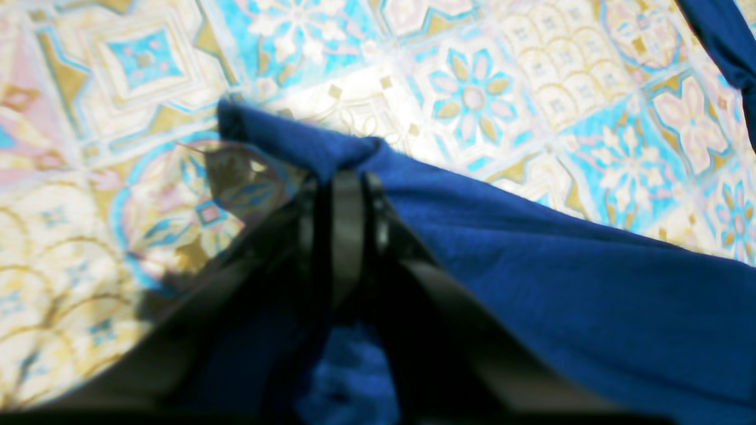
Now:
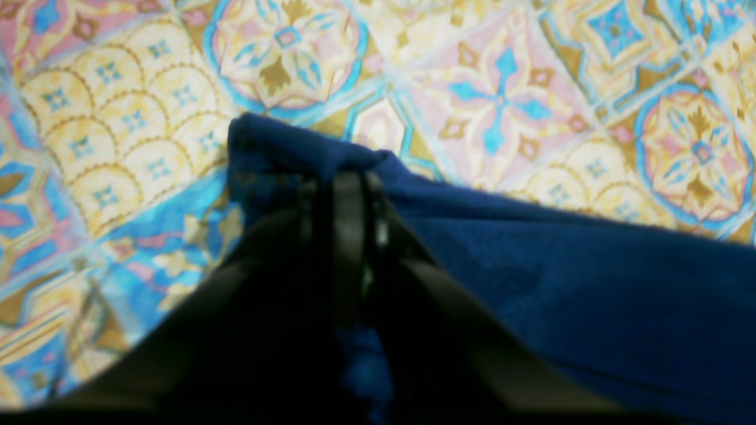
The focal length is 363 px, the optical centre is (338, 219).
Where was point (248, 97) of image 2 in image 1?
[155, 279]
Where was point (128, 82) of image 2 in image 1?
[9, 253]
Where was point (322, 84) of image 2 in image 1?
hidden
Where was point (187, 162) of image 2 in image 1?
[69, 358]
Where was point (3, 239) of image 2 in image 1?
out of view
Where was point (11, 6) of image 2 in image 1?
out of view
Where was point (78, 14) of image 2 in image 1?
out of view
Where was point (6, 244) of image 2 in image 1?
out of view
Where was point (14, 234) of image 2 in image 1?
out of view
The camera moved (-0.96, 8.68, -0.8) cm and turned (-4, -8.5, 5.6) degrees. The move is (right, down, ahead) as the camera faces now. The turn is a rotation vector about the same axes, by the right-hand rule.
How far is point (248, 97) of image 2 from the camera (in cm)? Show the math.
Match in image 1: (155, 279)
Lens distortion: small
Corrected for the turn = (155, 279) rotated by (4, 8.5, -5.6) degrees = (225, 264)
Disparity in y = 264 - 97 = 167 px
Pixels from centre = 264 - 219 = 45 px
Depth = (focal length * move down - pixels from centre * move ahead) / disparity = (363 * 8.68 - 45 * (-0.8)) / 167 = (3150.84 - (-36)) / 167 = 3186.84 / 167 = 19.1 cm
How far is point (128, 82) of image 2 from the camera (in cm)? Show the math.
Match in image 1: (9, 253)
Lens distortion: small
Corrected for the turn = (9, 253) rotated by (4, 8.5, -5.6) degrees = (101, 251)
Disparity in y = 251 - 82 = 169 px
Pixels from centre = 251 - 219 = 32 px
Depth = (focal length * move down - pixels from centre * move ahead) / disparity = (363 * 8.68 - 32 * (-0.8)) / 169 = (3150.84 - (-25.6)) / 169 = 3176.44 / 169 = 18.8 cm
